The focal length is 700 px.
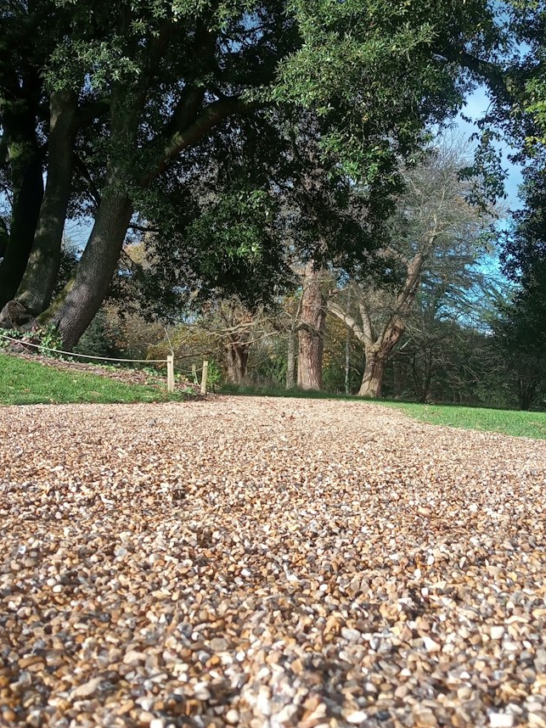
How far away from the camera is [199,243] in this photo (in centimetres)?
1432

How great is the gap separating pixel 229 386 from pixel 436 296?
9.91 metres

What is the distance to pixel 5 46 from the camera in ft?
50.7

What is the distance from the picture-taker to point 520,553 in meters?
3.88

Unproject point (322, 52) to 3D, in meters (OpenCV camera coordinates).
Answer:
(0.74, -4.65, 10.35)

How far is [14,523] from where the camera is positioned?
13.1 ft

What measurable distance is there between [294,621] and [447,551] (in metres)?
1.22

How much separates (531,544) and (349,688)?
80.5 inches

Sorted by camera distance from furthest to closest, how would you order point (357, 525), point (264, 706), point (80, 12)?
point (80, 12) → point (357, 525) → point (264, 706)

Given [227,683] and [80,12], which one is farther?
[80,12]

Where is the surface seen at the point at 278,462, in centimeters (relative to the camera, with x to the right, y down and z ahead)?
(5, 84, 606)

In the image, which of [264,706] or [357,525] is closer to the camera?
[264,706]

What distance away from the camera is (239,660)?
262 cm

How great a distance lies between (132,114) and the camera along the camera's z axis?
1402cm

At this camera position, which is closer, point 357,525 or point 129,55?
point 357,525

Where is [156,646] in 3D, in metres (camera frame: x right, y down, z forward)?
(-0.44, 1.07, 2.69)

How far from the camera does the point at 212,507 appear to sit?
4.49 m

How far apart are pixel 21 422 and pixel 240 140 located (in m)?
10.8

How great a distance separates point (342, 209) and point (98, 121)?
20.3ft

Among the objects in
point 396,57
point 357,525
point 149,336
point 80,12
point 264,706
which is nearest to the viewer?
point 264,706

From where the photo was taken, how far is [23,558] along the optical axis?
3.47m

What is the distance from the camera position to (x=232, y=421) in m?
9.19

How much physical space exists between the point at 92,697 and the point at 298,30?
1258 centimetres
